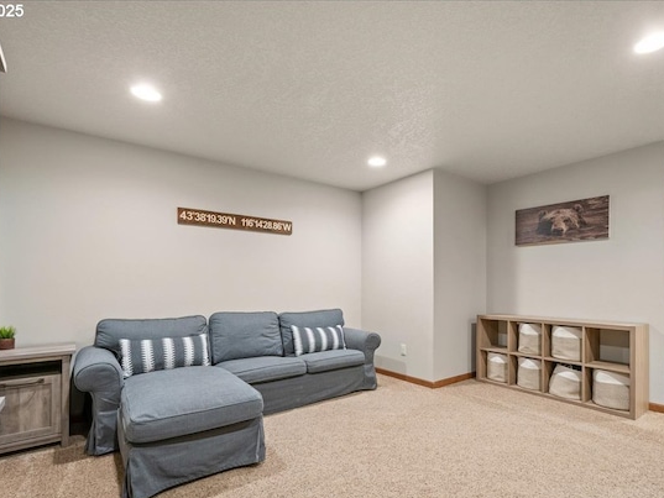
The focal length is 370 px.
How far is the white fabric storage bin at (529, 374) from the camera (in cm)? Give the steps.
Endpoints: (528, 358), (529, 389)
Physical size ≈ 33.6 cm
Apparent size = √((529 - 528)² + (389 - 358)²) = 31 px
Distance = focal length × physical size / apparent size = 370 × 33.6 / 31 = 401.0 cm
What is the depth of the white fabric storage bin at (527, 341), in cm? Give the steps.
Endpoints: (529, 323), (529, 355)
Physical size ≈ 34.0 cm
Apparent size = 355 - 323 = 32 px
Distance = focal length × physical size / apparent size = 370 × 34.0 / 32 = 393.1 cm
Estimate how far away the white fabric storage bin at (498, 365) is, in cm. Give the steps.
Endpoints: (497, 353), (497, 381)
Physical size ≈ 32.7 cm
Apparent size = 381 - 353 = 28 px
Distance = focal length × physical size / apparent size = 370 × 32.7 / 28 = 432.1 cm
